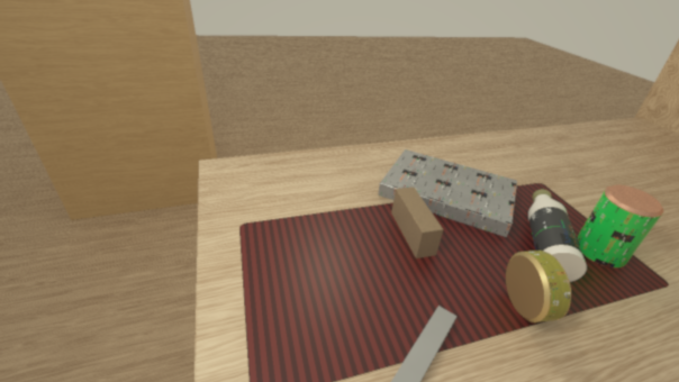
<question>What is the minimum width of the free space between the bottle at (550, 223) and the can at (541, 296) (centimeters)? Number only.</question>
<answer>2.7</answer>
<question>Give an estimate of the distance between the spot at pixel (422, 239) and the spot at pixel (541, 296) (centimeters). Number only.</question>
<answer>16.2</answer>
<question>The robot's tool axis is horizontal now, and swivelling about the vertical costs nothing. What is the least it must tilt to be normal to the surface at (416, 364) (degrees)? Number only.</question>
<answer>90</answer>
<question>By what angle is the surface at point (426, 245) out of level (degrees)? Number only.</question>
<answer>90</answer>
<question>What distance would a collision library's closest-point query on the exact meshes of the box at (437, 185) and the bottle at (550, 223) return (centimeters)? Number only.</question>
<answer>2.4</answer>
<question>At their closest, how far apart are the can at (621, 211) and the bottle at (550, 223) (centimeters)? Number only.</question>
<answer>2.0</answer>
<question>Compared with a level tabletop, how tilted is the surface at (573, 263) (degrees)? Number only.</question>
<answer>90</answer>
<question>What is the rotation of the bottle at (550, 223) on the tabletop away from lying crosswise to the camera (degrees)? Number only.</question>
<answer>73</answer>
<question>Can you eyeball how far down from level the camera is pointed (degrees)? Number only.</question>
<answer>36</answer>
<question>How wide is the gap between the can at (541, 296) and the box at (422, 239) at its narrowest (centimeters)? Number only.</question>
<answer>9.5</answer>
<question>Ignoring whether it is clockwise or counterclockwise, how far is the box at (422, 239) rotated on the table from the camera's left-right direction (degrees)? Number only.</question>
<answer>77</answer>
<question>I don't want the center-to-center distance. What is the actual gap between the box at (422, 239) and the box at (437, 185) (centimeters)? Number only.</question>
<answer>1.5</answer>
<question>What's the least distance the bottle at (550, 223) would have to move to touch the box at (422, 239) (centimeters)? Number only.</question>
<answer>14.3</answer>
